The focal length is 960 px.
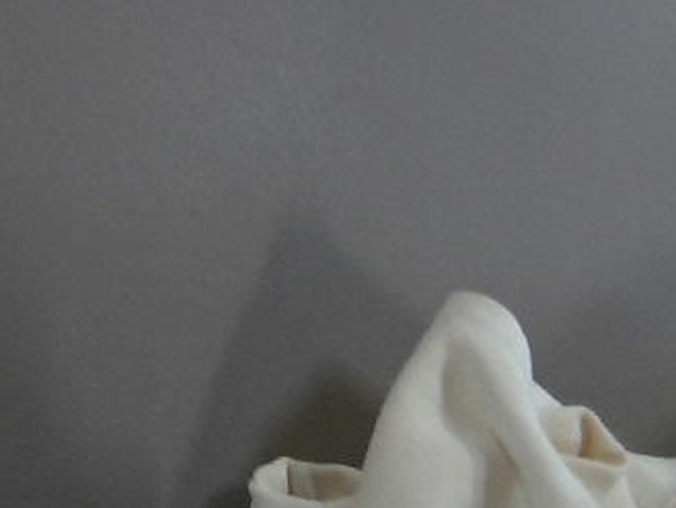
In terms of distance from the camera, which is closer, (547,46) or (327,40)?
(327,40)

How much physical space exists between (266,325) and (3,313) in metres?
0.056

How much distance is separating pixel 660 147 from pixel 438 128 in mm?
81

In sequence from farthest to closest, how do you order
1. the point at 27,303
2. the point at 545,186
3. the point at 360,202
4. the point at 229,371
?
the point at 545,186 → the point at 360,202 → the point at 229,371 → the point at 27,303

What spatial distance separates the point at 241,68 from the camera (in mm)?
212

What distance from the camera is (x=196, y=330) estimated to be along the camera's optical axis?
0.196 metres

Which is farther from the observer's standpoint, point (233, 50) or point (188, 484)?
point (233, 50)

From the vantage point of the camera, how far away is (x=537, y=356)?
24.5 cm

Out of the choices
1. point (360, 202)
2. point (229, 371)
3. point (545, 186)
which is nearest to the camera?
point (229, 371)

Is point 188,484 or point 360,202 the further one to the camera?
point 360,202

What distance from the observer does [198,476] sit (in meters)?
0.191

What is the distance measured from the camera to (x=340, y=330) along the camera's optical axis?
0.705 ft

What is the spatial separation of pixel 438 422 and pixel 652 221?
0.118 m

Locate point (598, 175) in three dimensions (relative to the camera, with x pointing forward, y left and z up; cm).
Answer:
(26.8, -7.1, 2.1)

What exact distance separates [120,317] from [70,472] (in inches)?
1.21

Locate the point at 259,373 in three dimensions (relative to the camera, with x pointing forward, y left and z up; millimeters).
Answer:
(202, 17, -25)

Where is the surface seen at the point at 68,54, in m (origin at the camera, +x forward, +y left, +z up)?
(0.190, 0.055, 0.041)

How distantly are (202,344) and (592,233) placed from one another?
11.9 centimetres

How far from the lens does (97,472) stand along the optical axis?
180 millimetres

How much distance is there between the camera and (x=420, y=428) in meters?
0.188

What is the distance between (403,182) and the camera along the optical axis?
0.759 feet

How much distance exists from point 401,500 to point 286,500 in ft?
0.071

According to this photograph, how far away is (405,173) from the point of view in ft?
0.762
